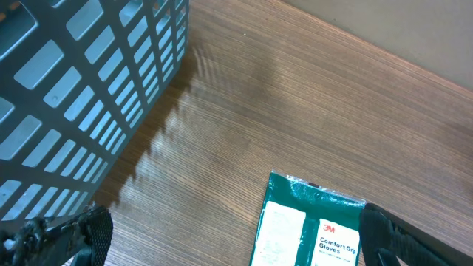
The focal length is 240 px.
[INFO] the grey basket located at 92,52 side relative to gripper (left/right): left
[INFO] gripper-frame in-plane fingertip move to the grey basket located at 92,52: 4 inches left; 2 inches up
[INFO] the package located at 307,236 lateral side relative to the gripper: right
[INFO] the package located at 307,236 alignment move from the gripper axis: 3 inches right; 7 inches down
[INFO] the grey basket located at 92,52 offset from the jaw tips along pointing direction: 4 inches
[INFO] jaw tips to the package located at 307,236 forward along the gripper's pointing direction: 6 inches
